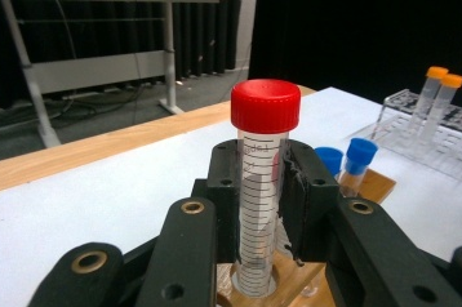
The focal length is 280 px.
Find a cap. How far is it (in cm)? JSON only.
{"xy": [265, 98], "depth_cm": 7.0}
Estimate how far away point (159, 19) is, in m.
1.974
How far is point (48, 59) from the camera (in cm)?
165.3
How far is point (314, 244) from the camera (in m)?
0.079
